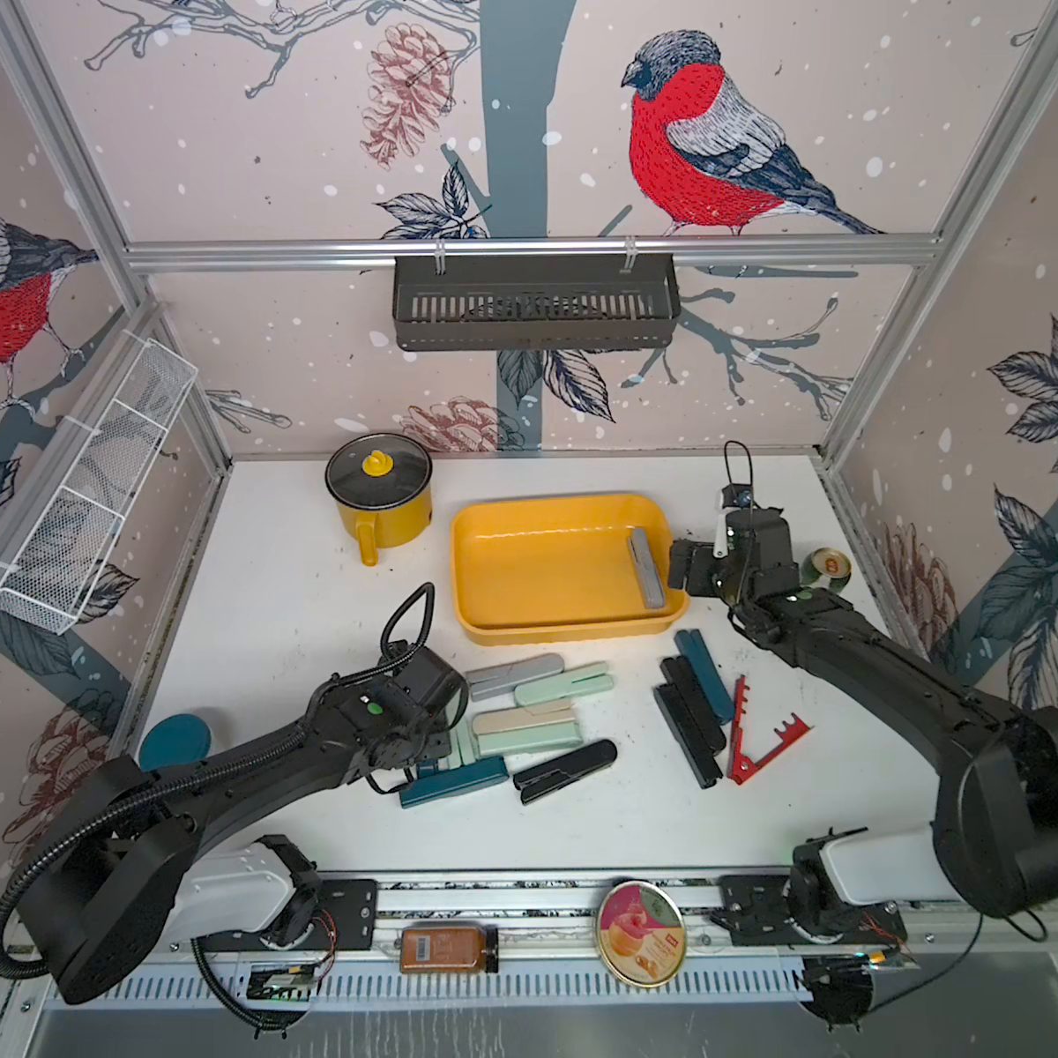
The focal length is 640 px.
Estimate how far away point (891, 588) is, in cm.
109.4
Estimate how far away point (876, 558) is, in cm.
113.8
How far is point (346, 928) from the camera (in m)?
0.73
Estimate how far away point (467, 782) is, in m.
0.82
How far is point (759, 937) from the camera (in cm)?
72.5
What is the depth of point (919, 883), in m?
0.53
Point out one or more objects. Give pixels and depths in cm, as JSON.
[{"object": "small brown box", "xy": [427, 946], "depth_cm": 69.1}, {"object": "round pink tin lid", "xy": [640, 927], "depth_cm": 70.5}, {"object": "mint green pliers", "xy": [598, 675], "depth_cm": 92.1}]
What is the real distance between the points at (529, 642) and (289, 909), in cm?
46.2
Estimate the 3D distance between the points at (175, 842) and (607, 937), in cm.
50.0
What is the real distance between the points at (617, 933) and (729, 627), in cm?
46.7
